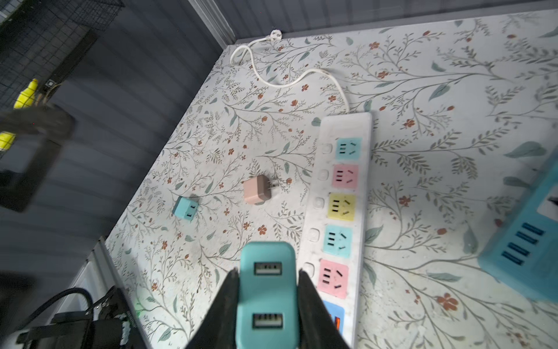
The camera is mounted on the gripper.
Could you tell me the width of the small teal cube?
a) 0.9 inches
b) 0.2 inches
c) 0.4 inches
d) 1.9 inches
d
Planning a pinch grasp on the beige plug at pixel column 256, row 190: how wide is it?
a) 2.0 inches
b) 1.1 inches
a
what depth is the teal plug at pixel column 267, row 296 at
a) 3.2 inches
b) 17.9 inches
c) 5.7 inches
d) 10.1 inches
a
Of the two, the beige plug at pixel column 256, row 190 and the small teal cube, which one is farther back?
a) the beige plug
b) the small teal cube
b
